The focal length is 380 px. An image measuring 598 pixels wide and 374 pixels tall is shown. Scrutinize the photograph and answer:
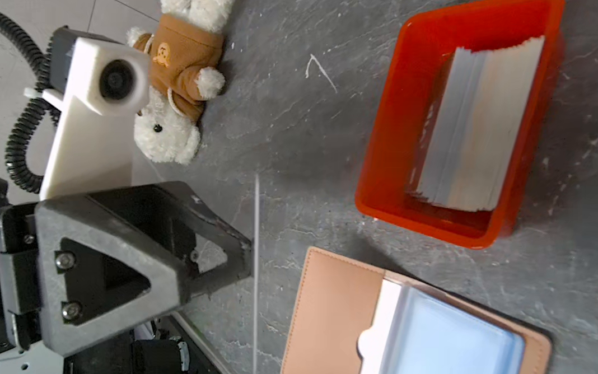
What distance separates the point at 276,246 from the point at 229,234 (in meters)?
0.226

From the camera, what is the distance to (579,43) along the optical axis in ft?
0.760

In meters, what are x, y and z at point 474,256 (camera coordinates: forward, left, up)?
(0.250, -0.107, -0.040)

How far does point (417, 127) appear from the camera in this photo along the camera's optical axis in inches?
11.21

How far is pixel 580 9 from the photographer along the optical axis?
0.234m

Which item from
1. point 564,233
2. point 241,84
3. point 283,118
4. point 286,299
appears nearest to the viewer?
point 564,233

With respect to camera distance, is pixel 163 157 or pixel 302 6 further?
pixel 163 157

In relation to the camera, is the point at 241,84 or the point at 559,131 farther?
the point at 241,84

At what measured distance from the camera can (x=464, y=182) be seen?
0.722ft

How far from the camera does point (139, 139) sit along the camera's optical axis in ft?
1.892

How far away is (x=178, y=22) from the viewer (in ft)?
1.777

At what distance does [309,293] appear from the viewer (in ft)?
0.976

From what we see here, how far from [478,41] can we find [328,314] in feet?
0.672

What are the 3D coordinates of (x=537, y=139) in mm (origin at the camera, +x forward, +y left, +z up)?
(237, -136, 26)

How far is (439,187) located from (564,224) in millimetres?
63

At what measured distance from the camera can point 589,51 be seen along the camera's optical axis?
0.227m

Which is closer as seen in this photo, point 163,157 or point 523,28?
point 523,28

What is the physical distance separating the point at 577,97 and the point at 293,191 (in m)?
0.236

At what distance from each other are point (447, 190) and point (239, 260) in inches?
5.05

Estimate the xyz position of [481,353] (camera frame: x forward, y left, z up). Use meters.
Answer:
(0.230, -0.102, -0.089)

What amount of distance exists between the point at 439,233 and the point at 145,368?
1.218ft

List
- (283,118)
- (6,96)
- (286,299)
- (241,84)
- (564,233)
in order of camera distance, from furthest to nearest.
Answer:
1. (6,96)
2. (241,84)
3. (283,118)
4. (286,299)
5. (564,233)

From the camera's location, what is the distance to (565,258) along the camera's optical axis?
21.6 cm
